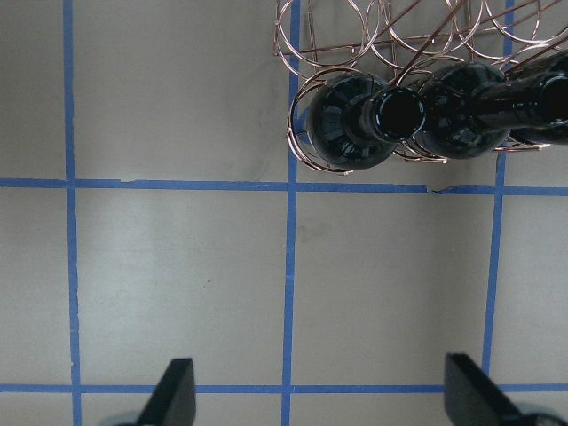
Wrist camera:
Any bottles in view? yes
What is the distance between the camera and pixel (470,266)? No need to be exact. roughly 19 in
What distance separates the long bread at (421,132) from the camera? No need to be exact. no long bread visible
